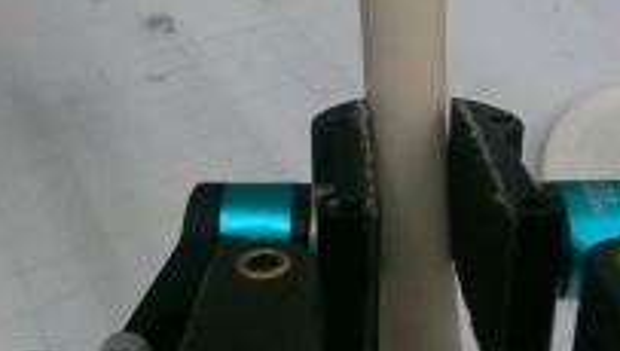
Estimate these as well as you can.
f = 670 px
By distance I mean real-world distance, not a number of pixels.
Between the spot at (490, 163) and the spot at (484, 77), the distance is 31.7 cm.
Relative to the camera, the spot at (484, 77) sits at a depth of 38.1 cm.
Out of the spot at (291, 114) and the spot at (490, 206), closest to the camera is the spot at (490, 206).
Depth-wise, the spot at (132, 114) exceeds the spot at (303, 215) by 27.0 cm.
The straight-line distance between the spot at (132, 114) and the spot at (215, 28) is 8.9 cm.
